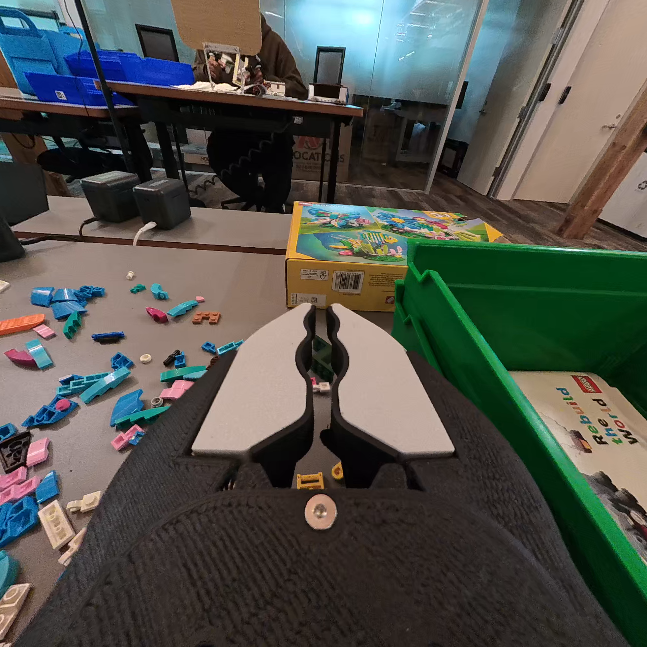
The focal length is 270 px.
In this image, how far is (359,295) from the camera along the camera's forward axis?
29.8cm

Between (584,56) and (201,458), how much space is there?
485.8 cm

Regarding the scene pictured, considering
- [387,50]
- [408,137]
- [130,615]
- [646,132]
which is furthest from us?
[408,137]

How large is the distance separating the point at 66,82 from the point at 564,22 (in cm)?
441.2

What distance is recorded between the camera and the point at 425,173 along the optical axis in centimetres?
358.5

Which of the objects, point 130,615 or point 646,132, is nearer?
point 130,615

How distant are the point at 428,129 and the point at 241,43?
2.862 metres

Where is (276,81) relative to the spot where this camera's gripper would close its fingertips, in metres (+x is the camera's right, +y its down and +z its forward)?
(-0.287, -1.481, 1.528)

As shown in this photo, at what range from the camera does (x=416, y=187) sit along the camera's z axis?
3.683m

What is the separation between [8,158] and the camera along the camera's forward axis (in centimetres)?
277.3

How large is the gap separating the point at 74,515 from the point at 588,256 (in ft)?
1.067

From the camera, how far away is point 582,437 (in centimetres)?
17.1

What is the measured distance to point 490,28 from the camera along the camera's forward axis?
3.361 metres

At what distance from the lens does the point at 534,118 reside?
314.5cm

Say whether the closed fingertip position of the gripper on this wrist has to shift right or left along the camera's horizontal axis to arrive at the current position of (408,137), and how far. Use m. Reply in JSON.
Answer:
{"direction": "right", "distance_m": 1.027}

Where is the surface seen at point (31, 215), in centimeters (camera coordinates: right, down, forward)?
(-48.1, -17.8, 44.8)

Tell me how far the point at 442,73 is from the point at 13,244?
4019 mm

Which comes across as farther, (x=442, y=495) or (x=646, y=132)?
(x=646, y=132)

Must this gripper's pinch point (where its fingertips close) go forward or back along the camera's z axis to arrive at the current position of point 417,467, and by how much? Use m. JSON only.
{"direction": "back", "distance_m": 0.084}

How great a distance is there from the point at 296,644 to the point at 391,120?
4024 mm

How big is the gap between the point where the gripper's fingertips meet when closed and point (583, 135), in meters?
5.056

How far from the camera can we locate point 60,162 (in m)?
1.617

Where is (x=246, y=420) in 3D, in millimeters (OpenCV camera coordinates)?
(-20, 25, 71)

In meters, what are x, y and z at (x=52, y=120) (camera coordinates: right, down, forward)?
(-1.309, -0.980, 1.312)

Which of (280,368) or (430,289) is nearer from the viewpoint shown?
(280,368)

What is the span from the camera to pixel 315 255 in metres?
0.274

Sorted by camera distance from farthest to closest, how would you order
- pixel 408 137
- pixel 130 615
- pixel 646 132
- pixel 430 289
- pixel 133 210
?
1. pixel 408 137
2. pixel 646 132
3. pixel 133 210
4. pixel 430 289
5. pixel 130 615
